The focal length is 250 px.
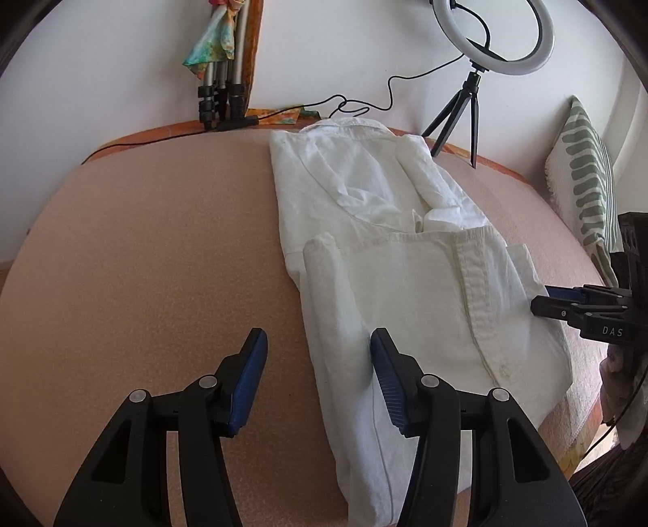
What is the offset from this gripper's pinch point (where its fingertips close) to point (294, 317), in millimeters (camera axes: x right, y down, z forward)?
(-16, -6, 16)

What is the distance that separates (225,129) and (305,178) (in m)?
0.206

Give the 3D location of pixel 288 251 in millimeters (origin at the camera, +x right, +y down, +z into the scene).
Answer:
(-22, -11, 162)

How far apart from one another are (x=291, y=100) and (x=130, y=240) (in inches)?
14.02

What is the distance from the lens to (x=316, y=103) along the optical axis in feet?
1.246

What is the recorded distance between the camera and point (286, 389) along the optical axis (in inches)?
4.66

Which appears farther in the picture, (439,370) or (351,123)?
(351,123)

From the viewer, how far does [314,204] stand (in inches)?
7.25

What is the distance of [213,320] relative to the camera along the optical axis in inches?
5.32

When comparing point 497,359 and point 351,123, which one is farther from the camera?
point 351,123

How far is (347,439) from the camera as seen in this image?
0.299ft

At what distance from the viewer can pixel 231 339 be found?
13.0cm

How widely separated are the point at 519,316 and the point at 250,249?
222 millimetres

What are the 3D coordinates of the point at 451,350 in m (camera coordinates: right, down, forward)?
(0.079, 0.050, 0.131)

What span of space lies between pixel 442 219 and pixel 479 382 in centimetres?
13.4

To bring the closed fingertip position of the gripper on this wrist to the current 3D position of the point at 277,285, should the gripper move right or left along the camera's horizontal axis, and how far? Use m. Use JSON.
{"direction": "left", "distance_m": 0.028}

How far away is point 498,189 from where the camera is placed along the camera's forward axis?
14.91 inches

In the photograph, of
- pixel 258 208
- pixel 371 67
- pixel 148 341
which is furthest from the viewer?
pixel 371 67

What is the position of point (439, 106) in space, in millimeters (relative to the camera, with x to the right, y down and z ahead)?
(257, -352, 415)

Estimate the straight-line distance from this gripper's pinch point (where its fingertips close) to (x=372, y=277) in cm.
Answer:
4.6

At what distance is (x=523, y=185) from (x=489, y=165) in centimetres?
14.3

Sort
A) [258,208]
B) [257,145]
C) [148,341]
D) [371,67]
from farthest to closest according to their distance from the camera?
1. [371,67]
2. [257,145]
3. [258,208]
4. [148,341]

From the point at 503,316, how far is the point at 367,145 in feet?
0.856

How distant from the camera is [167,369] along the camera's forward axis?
0.110 metres

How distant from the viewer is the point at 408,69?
34.3 cm

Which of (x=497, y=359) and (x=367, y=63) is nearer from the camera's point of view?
(x=497, y=359)

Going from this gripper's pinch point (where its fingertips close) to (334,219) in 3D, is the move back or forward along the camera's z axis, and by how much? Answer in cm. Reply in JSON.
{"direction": "forward", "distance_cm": 4.4}
